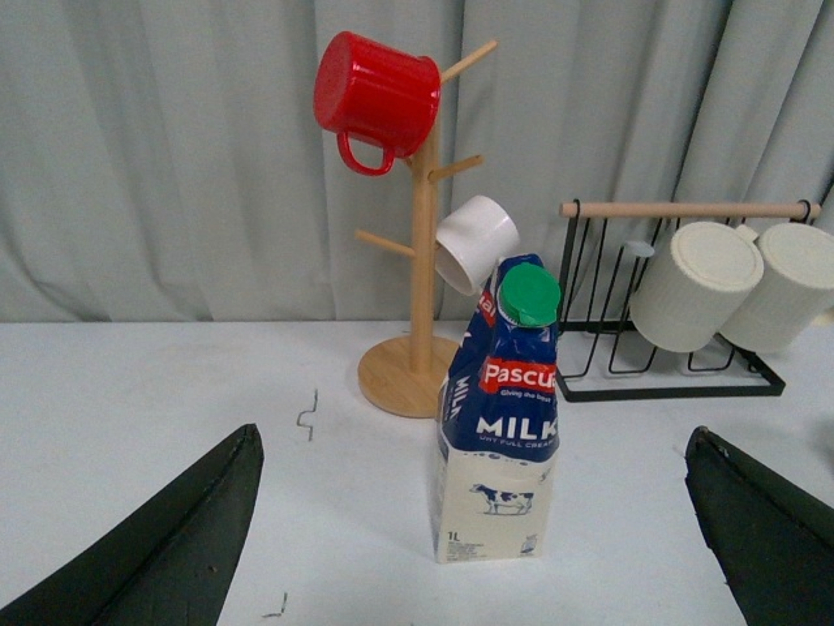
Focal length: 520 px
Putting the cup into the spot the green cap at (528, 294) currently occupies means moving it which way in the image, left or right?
right
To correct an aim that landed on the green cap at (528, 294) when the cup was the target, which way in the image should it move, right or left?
left
